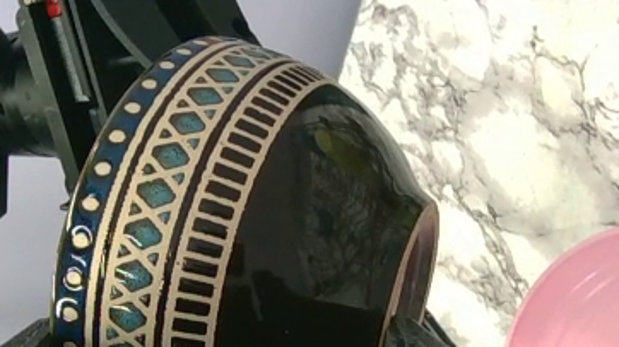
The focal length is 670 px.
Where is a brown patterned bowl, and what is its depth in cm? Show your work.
Pixel: (250, 235)
Opposite edges: (70, 208), (385, 323)
Apparent size = √((385 − 70)² + (323 − 208)²) = 335 px
Physical size ≈ 6.7 cm
Depth = focal length × physical size / apparent size = 670 × 6.7 / 335 = 13.4 cm
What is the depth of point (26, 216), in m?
0.739
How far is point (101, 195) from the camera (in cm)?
12.5
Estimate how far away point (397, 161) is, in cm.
15.2
